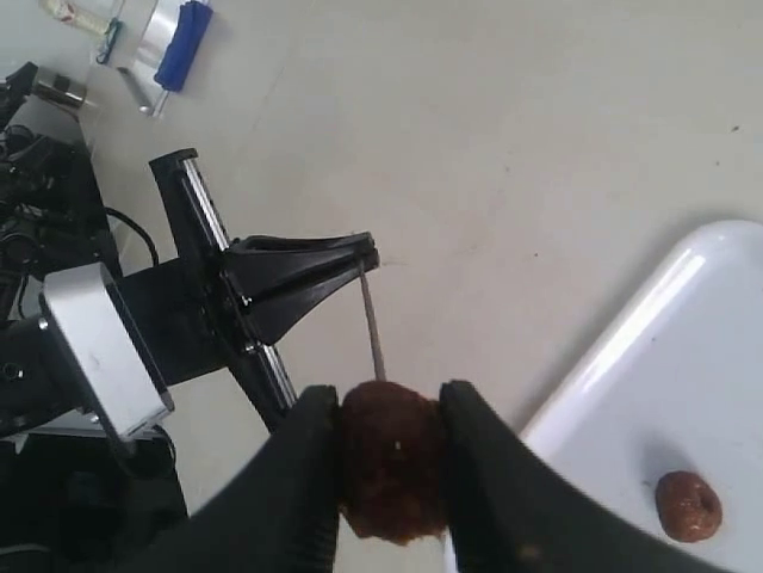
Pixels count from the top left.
Query: the dark red-brown date seen at (392, 458) how wide
Measure in metres. Leave out the unit.
Result: 0.018
Query: Is the dark red-brown date seen at (392, 458) nearer to the camera than the blue roll seen at (185, 29), or the other way round?
Result: dark red-brown date
